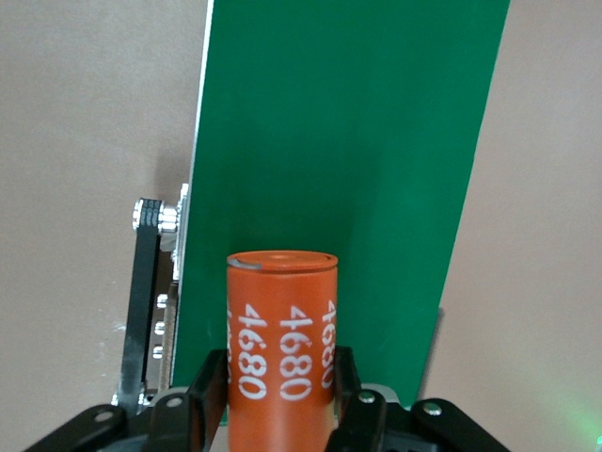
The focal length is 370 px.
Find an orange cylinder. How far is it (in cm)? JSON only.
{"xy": [280, 291], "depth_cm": 12.8}
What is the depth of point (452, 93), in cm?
19.0
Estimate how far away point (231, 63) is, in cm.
16.3
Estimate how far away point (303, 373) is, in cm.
13.3
